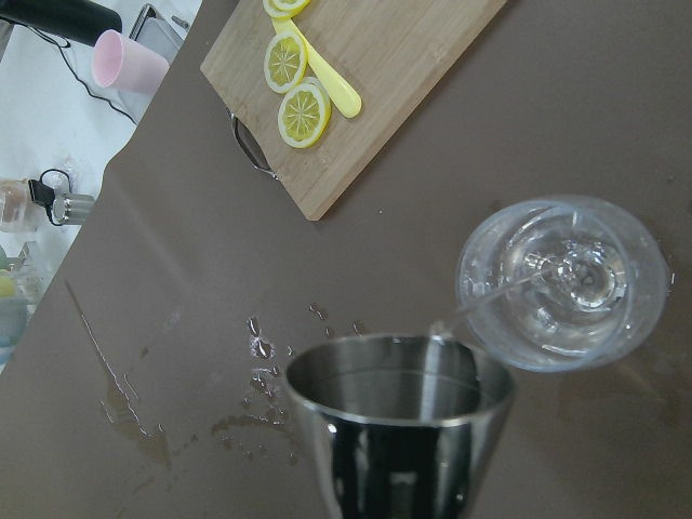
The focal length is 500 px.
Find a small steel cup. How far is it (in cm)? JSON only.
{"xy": [369, 435], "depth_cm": 17.2}
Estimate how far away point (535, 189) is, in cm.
37.3
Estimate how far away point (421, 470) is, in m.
0.17
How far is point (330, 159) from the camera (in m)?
0.46
